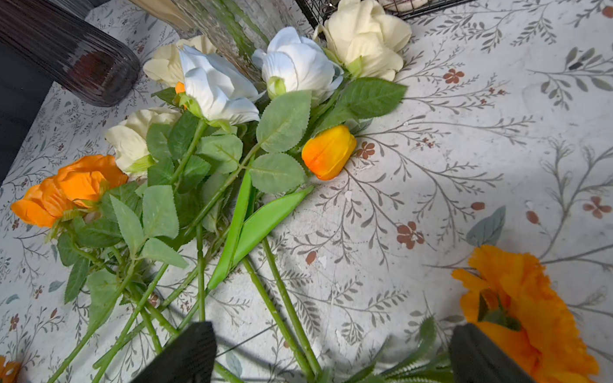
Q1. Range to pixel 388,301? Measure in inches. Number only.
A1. 8.0

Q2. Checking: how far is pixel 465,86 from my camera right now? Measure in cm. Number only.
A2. 21.9

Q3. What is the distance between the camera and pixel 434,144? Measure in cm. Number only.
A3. 21.9

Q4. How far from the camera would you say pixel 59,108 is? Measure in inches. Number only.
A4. 23.1

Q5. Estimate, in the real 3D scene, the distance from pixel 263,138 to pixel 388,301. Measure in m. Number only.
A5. 0.157

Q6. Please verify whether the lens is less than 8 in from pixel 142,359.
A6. No.

